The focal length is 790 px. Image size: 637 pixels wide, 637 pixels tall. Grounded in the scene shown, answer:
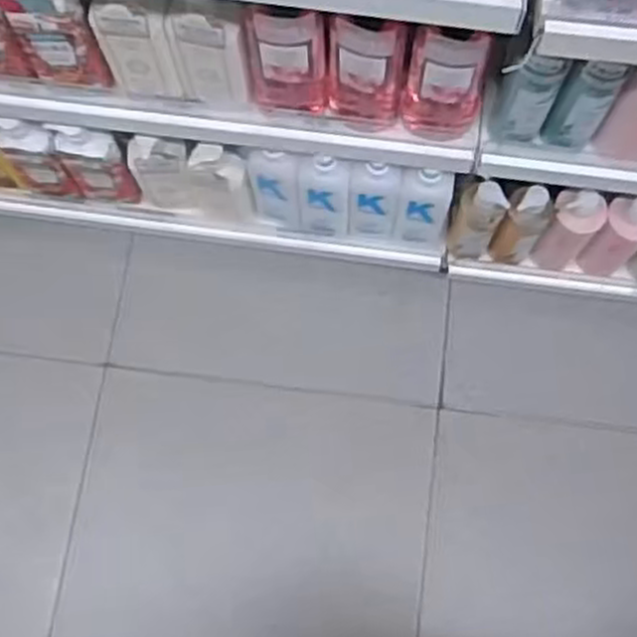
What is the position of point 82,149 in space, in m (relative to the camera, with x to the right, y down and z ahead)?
(-0.358, -0.258, 1.219)

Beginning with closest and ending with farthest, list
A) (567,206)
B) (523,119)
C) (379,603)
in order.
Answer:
(523,119) < (567,206) < (379,603)

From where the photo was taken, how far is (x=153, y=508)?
1.38 m

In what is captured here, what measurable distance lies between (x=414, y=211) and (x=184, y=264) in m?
0.49

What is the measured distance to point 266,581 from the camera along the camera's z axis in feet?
4.42

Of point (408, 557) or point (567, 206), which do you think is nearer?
point (567, 206)

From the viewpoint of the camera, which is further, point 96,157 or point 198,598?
point 198,598

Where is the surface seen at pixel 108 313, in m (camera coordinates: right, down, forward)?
(-0.398, -0.010, 1.523)

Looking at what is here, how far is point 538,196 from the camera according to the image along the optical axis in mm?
1173

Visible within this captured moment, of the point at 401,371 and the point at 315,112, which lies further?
the point at 401,371

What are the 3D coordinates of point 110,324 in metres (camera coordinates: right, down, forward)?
(-0.394, 0.011, 1.523)

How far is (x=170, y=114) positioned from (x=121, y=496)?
664 mm

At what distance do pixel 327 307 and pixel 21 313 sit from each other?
24.47 inches

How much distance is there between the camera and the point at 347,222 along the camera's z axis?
1.30 m

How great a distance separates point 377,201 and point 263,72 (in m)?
0.30

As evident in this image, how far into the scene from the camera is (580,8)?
0.74 m

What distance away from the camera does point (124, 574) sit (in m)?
1.38

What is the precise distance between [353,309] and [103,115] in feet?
1.86

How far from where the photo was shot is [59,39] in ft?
3.29

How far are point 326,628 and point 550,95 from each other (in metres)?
0.92

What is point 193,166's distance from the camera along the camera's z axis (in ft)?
3.95

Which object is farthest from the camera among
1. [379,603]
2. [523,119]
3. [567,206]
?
[379,603]

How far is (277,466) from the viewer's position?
1.37 m
